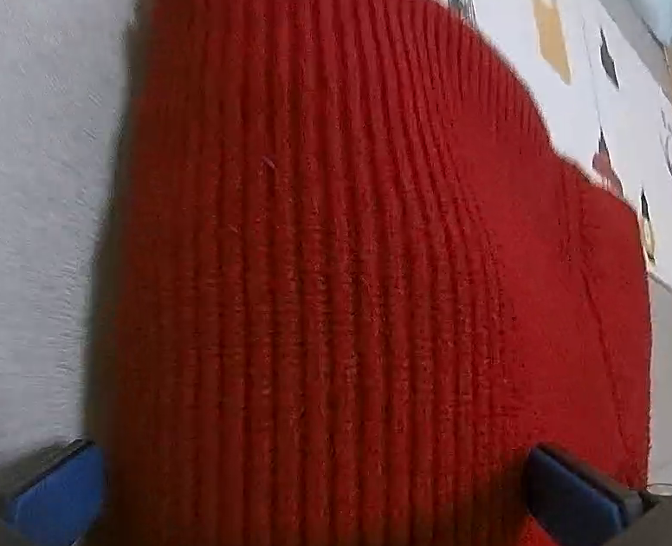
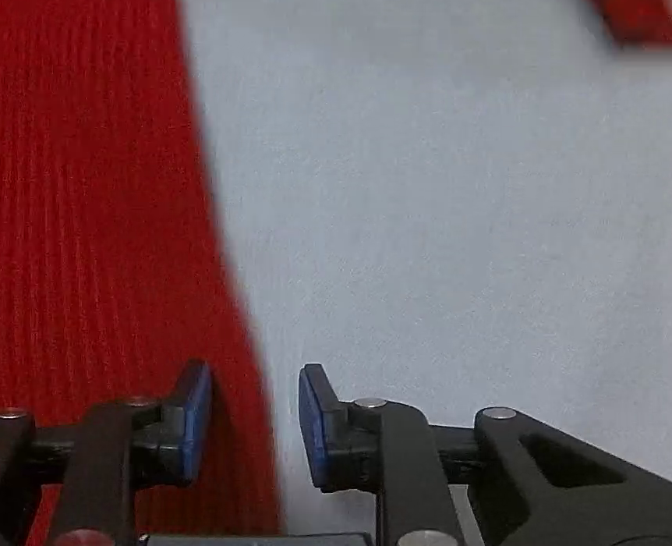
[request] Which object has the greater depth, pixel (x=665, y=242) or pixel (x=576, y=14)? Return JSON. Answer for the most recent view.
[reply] {"answer": "pixel (x=576, y=14)"}
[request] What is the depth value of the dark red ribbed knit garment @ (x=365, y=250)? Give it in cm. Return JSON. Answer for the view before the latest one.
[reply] {"answer_cm": 13.4}
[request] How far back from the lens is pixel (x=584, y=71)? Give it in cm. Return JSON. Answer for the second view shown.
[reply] {"answer_cm": 26.7}
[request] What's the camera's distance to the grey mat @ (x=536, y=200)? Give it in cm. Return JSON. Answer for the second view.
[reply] {"answer_cm": 23.1}
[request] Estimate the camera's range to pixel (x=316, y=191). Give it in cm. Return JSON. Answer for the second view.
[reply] {"answer_cm": 21.6}
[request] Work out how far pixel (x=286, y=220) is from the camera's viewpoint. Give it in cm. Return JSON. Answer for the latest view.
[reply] {"answer_cm": 20.9}
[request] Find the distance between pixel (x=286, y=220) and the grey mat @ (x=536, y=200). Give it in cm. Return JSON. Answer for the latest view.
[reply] {"answer_cm": 10.4}
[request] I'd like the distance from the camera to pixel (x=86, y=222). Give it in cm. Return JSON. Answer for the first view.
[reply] {"answer_cm": 15.5}
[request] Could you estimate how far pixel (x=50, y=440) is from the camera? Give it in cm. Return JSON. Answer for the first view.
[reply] {"answer_cm": 13.7}
